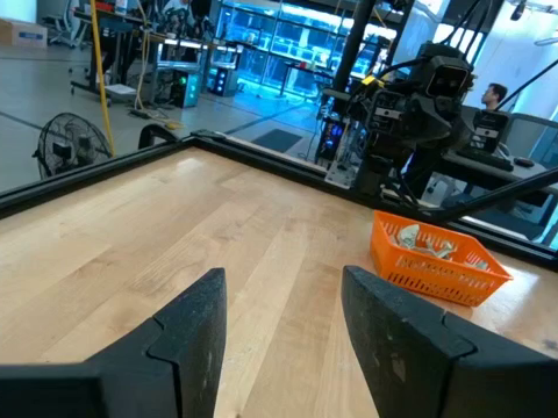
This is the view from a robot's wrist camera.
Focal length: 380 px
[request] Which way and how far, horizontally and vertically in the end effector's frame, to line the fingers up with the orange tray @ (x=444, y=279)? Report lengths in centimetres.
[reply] Right by 22.4 centimetres; down by 17.1 centimetres
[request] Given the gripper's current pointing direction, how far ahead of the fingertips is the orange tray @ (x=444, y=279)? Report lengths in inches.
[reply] 11.7 inches
